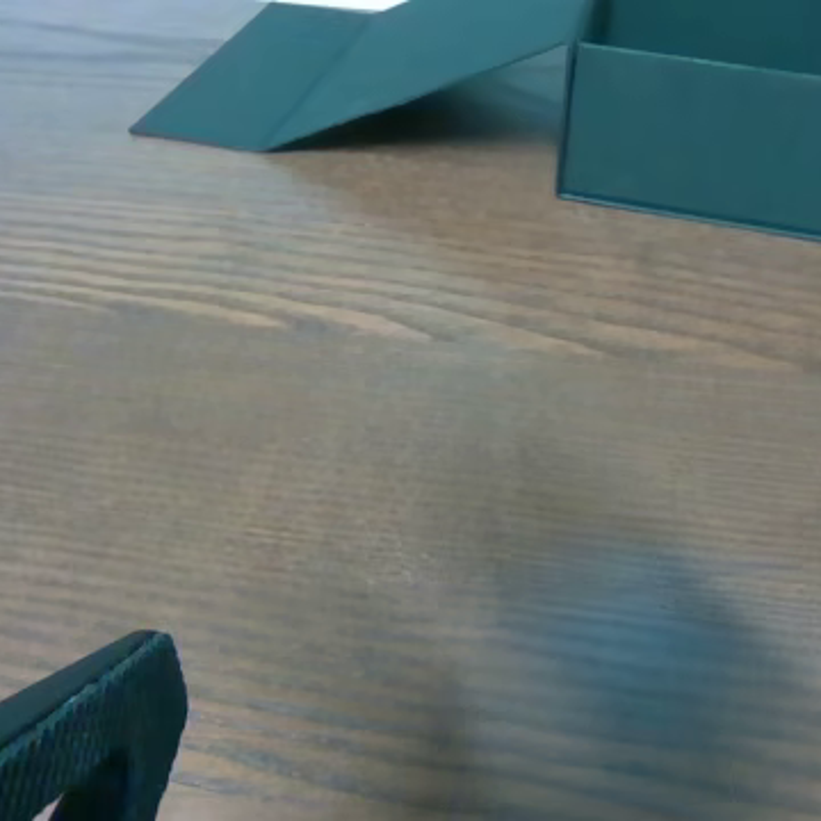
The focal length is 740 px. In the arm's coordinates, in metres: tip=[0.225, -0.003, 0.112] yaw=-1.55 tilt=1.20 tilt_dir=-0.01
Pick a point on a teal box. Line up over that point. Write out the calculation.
Teal box: pixel (771, 112)
Going straight down, the gripper lands: below the picture
Offset right in the picture ≈ 0.122 m
Offset up in the picture ≈ 0.295 m
Picture right, in the arm's axes = (cos(yaw), sin(yaw)) = (cos(-1.55), sin(-1.55)) = (0.021, -1.000)
Picture up, in the arm's axes = (-sin(yaw), cos(yaw)) = (1.000, 0.021)
Move = offset right · picture right + offset up · picture up = 0.122 · (0.021, -1.000) + 0.295 · (1.000, 0.021) = (0.298, -0.116) m
Goal = tip + move = (0.225, -0.003) + (0.298, -0.116) = (0.523, -0.119) m
Distance to move = √(0.298² + (-0.116)²) = 0.320 m
Lined up before the move (within 0.02 m)? 0.320 ≥ 0.02, so no
